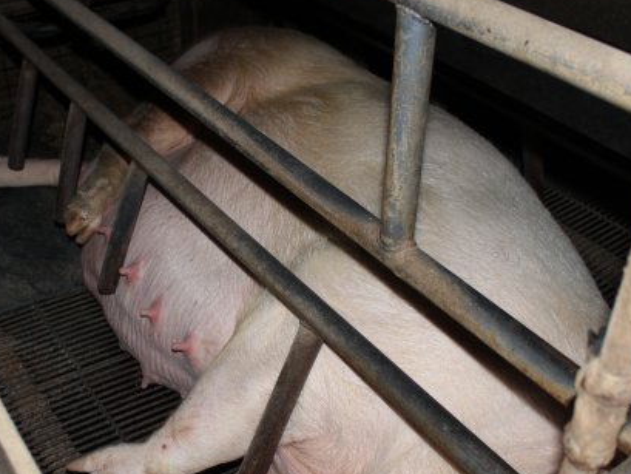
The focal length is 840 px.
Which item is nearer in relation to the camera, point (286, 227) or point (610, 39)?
point (286, 227)

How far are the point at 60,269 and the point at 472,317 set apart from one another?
195 cm

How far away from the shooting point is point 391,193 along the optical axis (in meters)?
1.06

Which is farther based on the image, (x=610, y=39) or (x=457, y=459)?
(x=610, y=39)

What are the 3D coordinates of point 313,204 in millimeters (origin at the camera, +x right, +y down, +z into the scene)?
(-3, -47, 1227)

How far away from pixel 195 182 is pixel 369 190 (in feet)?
1.85

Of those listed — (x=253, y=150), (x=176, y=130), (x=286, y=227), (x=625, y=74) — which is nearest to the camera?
(x=625, y=74)

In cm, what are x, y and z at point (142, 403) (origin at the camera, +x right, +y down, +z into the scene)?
(-49, 47, 233)

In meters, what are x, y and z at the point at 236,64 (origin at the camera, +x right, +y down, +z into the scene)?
(-0.23, -0.50, 2.44)

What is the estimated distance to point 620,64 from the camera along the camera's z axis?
0.79m

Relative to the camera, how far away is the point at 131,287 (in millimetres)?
2236

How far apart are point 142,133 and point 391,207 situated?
1.51 m

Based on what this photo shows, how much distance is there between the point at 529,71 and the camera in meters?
2.30

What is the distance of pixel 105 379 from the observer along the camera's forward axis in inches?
93.5

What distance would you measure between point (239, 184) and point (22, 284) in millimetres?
926

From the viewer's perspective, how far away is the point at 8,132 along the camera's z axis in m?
3.23

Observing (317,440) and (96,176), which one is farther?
(96,176)

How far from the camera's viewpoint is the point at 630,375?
672mm

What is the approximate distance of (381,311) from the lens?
5.51ft

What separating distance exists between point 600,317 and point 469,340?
12.9 inches

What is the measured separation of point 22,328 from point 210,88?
2.98 feet

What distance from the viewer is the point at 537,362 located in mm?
961

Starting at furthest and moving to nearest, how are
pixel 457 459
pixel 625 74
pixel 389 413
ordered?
pixel 389 413 → pixel 457 459 → pixel 625 74
